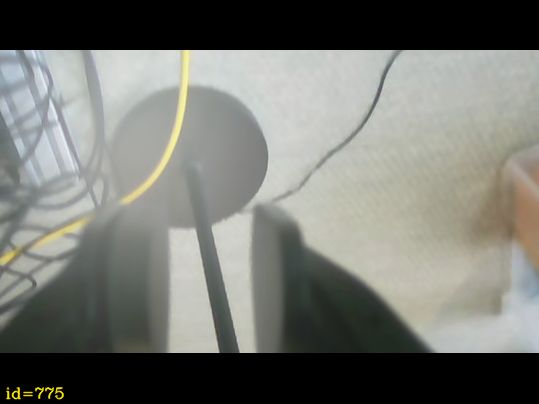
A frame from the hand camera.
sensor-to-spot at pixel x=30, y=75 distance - 56.9 cm
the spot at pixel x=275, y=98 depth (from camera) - 70.1 cm
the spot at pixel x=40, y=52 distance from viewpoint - 58.2 cm
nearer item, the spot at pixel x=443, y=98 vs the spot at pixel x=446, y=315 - the spot at pixel x=443, y=98
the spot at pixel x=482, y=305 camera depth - 113.0 cm
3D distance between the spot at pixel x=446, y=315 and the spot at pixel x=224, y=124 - 69.9 cm
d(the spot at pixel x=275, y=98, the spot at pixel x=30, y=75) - 29.8 cm
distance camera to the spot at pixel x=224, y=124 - 68.6 cm
